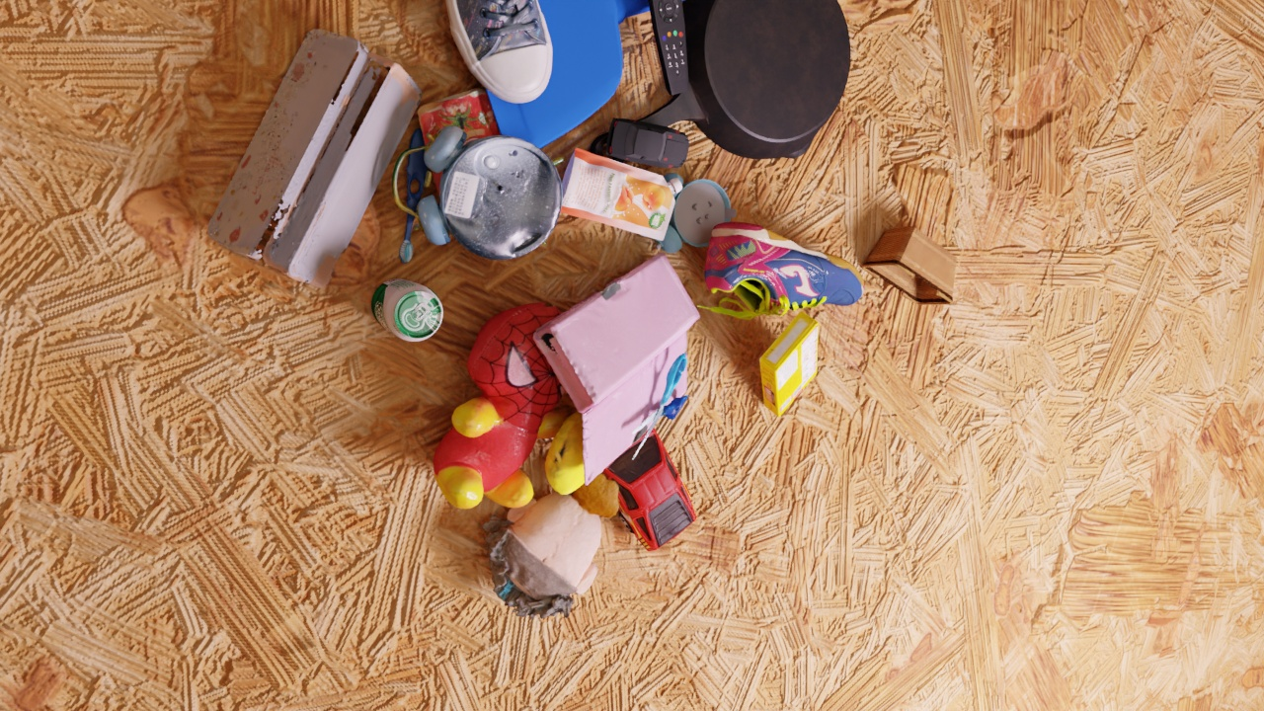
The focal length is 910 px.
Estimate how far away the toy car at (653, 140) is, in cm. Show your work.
Edges: (608, 135), (688, 149)
Real size ~ 8.5 cm
Apparent size = sqrt((688 - 608)**2 + (149 - 135)**2) = 81 px
Depth = focal length * real size / apparent size = 910 * 8.5 / 81 = 95.5 cm
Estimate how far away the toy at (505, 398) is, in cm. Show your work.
Edges: (543, 303), (471, 508)
Real size ~ 21.8 cm
Apparent size = sqrt((543 - 471)**2 + (508 - 303)**2) = 217 px
Depth = focal length * real size / apparent size = 910 * 21.8 / 217 = 91.4 cm
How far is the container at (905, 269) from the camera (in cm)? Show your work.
Edges: (873, 247), (952, 299)
Real size ~ 12.0 cm
Apparent size = sqrt((952 - 873)**2 + (299 - 247)**2) = 95 px
Depth = focal length * real size / apparent size = 910 * 12.0 / 95 = 114.9 cm
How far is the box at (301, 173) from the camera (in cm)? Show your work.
Edges: (360, 42), (252, 258)
Real size ~ 22.1 cm
Apparent size = sqrt((360 - 252)**2 + (258 - 42)**2) = 241 px
Depth = focal length * real size / apparent size = 910 * 22.1 / 241 = 83.4 cm
